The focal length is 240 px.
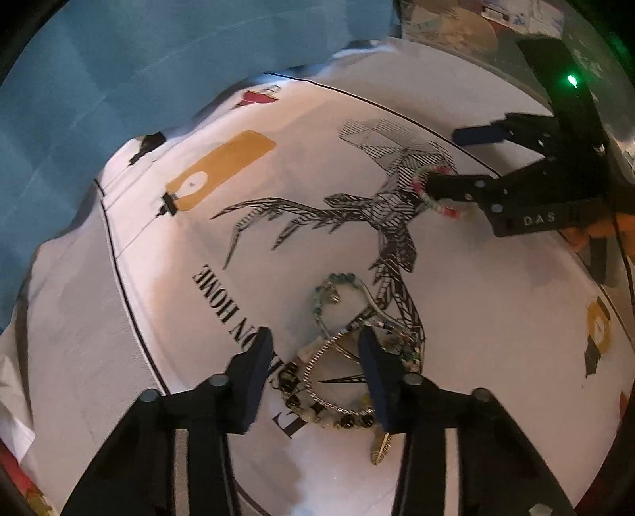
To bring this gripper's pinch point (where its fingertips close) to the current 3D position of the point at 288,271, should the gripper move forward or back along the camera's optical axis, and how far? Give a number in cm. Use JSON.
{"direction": "forward", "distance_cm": 2.3}

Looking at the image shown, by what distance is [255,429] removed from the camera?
0.378ft

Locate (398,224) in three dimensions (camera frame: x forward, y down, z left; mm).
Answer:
(159, -31, -56)

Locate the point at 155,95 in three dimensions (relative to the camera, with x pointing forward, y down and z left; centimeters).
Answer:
(17.8, -19.6, 18.1)

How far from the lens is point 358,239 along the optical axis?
0.157 meters

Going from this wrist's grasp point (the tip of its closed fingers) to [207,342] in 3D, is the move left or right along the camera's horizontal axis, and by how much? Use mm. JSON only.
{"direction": "left", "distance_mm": 69}

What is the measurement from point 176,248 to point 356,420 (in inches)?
6.93

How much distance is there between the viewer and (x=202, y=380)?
130mm

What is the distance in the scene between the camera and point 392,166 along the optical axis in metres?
0.182

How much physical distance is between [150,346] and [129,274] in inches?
2.88

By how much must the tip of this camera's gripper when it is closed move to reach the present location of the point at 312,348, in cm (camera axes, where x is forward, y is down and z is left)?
(0.2, 1.0, 0.2)

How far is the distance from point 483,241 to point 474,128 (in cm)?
11.4

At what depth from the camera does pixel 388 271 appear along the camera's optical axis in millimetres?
146

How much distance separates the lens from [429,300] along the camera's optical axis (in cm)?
13.5

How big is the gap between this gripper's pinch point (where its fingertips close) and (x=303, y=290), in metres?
0.028

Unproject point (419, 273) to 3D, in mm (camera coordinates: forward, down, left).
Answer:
(143, 2, -64)

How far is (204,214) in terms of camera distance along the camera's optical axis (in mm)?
183

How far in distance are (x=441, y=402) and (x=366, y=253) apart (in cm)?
10.4

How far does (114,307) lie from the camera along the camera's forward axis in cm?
15.9

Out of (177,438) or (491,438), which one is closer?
(491,438)

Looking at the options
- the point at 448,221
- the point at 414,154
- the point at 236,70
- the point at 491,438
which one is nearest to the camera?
the point at 491,438

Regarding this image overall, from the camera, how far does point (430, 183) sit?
0.523 feet

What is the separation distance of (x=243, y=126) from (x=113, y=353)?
0.263 meters

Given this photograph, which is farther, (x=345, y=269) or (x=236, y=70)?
(x=236, y=70)

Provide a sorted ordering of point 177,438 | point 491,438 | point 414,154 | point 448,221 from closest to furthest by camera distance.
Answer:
1. point 491,438
2. point 177,438
3. point 448,221
4. point 414,154

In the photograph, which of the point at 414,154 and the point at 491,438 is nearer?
the point at 491,438

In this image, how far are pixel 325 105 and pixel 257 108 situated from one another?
0.084 metres
